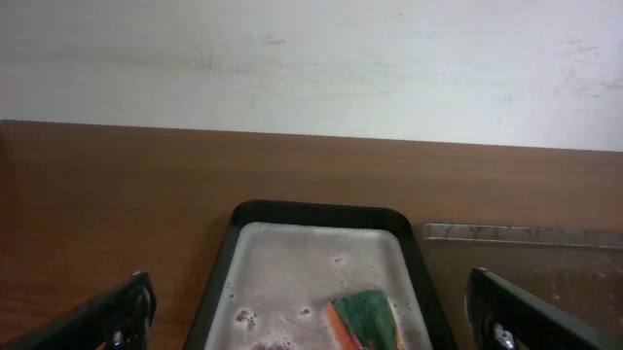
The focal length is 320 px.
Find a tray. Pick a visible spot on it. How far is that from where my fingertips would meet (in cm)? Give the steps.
Where the fingertips would meet: at (309, 287), depth ≈ 9.5 cm
Tray: at (288, 237), depth ≈ 34.3 cm
Forward = object depth − fingertip depth = 34.3 − 9.5 = 24.8 cm
Right of the fingertips ≈ -2.5 cm
Down from the fingertips ≈ 3.3 cm
Distance = √(forward² + right² + down²) = √(24.8² + (-2.5)² + 3.3²) = 25.1 cm
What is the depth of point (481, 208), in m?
0.442
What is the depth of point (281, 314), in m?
0.259
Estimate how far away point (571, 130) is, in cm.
64.9
